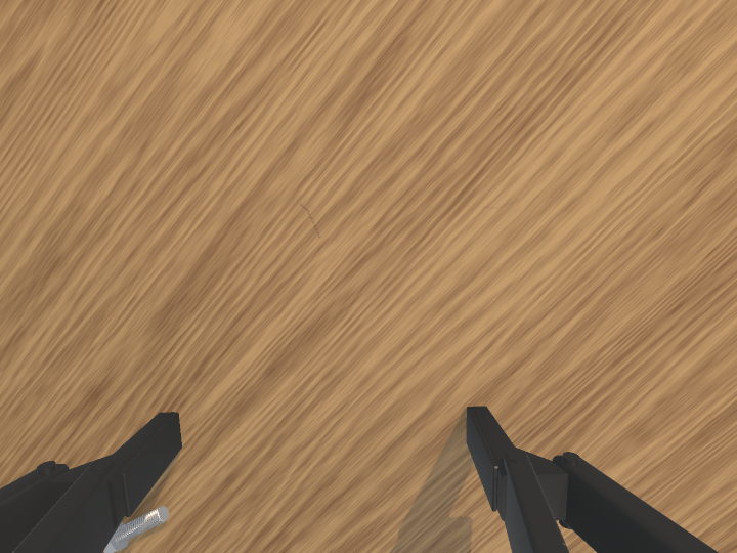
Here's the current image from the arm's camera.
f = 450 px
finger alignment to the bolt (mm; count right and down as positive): (-72, 42)
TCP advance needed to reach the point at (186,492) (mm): 5
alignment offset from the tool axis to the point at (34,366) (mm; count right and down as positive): (-109, -21)
